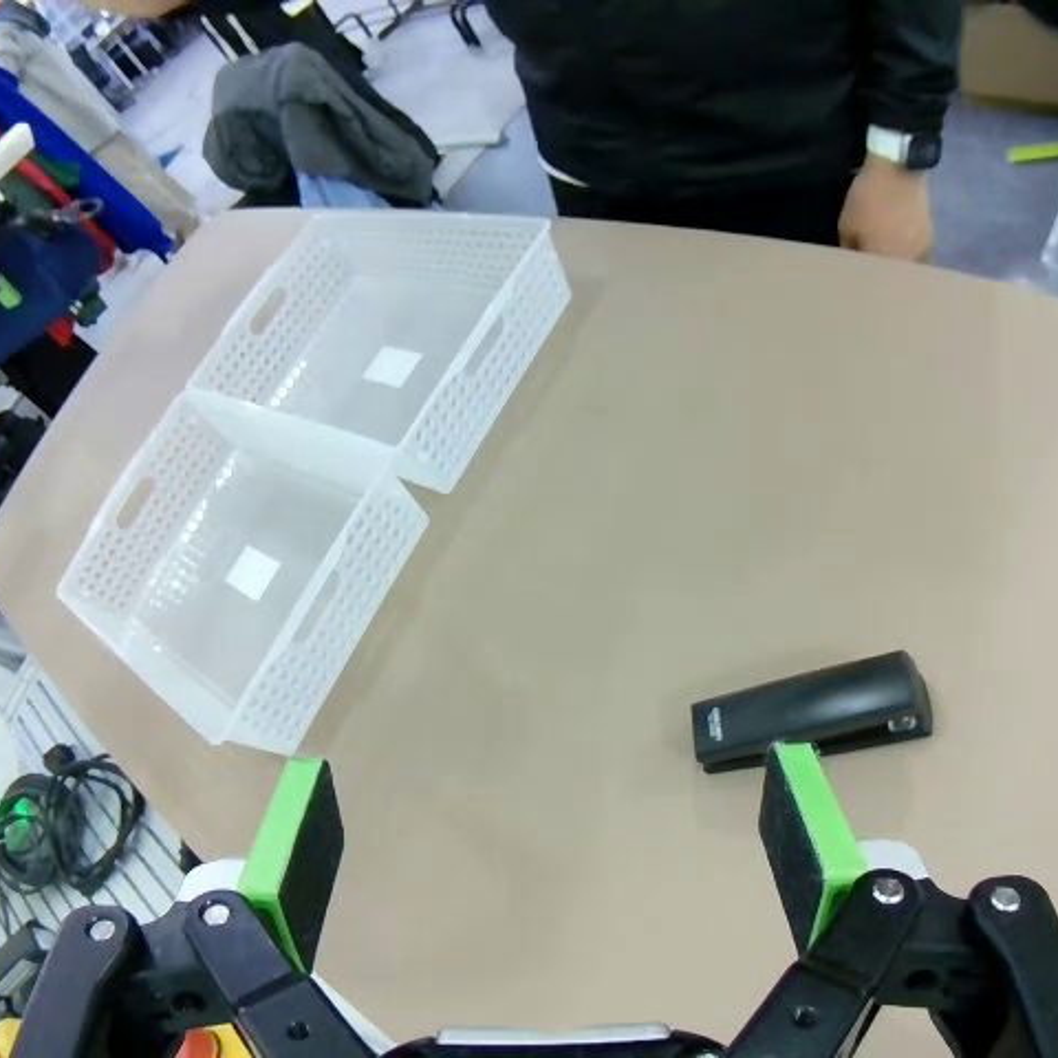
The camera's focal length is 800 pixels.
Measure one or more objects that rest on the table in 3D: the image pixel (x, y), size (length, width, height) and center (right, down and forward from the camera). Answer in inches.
1. black stapler: [884, 699]; [4.5, 1.4, 2.1]; [5.4, 3.7, 14.3] in

